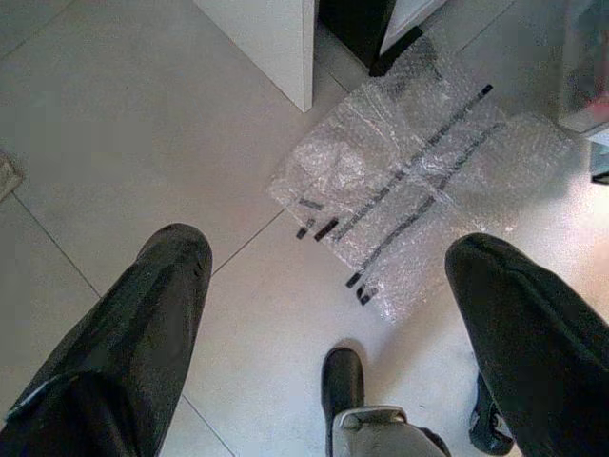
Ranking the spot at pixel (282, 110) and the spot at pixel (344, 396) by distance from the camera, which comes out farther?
the spot at pixel (282, 110)
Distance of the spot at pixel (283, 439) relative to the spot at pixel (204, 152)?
approx. 525 mm
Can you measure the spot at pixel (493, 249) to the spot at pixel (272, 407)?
approx. 658 mm
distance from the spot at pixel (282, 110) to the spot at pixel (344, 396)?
approx. 502 mm
